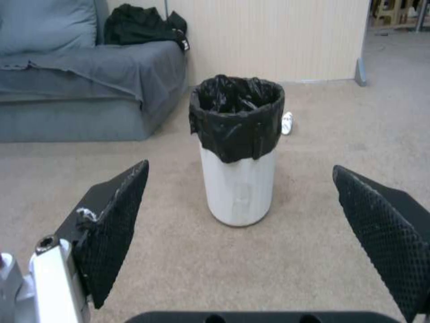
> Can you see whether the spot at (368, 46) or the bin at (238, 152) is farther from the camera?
Probably the spot at (368, 46).
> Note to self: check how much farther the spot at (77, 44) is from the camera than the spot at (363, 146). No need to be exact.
by 50cm
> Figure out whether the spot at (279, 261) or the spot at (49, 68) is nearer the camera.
The spot at (279, 261), I think.
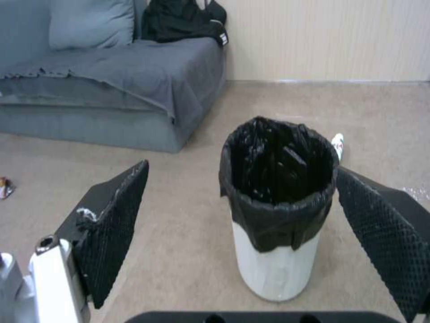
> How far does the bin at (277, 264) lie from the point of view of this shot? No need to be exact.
Somewhere near 45cm.
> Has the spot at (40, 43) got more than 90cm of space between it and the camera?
yes
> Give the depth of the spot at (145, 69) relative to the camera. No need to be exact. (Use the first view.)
94cm.
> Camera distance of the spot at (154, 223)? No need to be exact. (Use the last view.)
74cm from the camera.
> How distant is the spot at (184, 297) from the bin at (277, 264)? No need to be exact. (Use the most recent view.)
Roughly 25cm in a straight line.
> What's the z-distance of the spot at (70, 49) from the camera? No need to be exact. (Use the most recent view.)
142cm or so.
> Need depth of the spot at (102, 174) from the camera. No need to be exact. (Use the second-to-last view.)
Close to 87cm.
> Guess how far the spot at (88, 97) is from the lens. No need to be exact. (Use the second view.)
It's roughly 102cm from the lens.
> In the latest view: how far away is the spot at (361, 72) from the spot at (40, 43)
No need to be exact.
Somewhere around 207cm.
